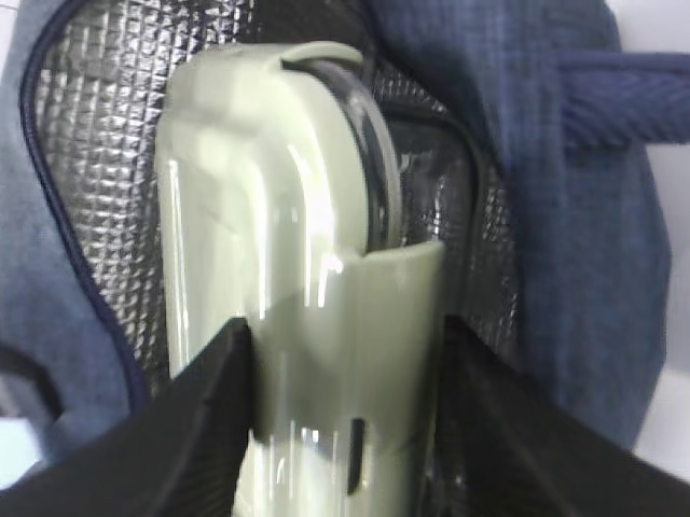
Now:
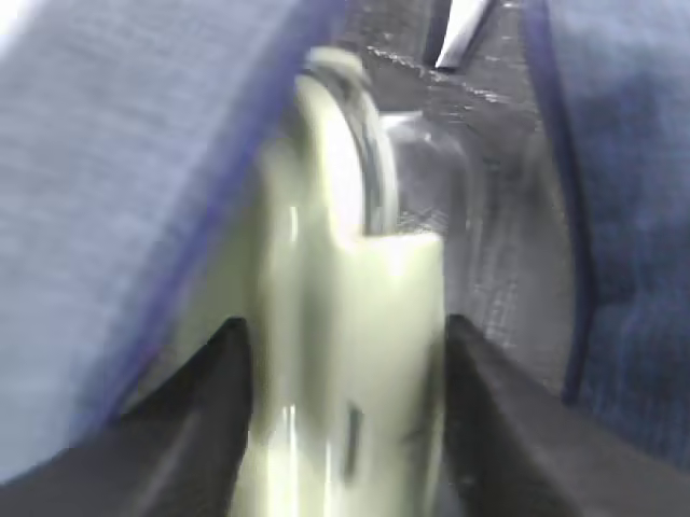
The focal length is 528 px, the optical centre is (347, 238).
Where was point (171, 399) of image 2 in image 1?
on the gripper
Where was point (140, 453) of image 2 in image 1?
on the gripper
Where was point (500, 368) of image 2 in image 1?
on the gripper
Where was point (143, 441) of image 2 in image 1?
on the gripper
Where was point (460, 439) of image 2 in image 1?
on the gripper
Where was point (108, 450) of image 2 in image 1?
on the gripper
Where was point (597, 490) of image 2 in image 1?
on the gripper
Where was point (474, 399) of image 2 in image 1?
on the gripper
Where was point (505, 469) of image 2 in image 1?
on the gripper
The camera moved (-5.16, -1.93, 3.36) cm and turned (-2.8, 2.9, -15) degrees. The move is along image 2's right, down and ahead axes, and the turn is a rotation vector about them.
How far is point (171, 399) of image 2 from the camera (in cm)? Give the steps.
In image 1: it moves with the camera, so can't triangulate
Estimated depth ≈ 8.3 cm
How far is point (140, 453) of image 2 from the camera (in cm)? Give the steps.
In image 1: it moves with the camera, so can't triangulate
Estimated depth ≈ 6.8 cm
